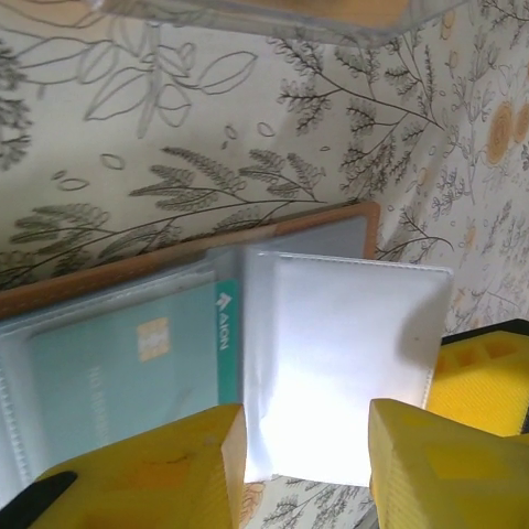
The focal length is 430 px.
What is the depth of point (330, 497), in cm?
24.8
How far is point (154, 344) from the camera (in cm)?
11.0
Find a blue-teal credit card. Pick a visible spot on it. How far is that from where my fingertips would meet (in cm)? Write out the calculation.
Where the fingertips would meet: pixel (308, 422), depth ≈ 9.4 cm
Blue-teal credit card: pixel (118, 374), depth ≈ 10.5 cm
Forward = object depth - fingertip depth = 10.5 - 9.4 = 1.1 cm
Right of the fingertips ≈ -4.6 cm
Down from the fingertips ≈ -0.8 cm
Straight-line distance = √(forward² + right² + down²) = √(1.1² + (-4.6)² + (-0.8)²) = 4.8 cm
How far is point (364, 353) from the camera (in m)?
0.132
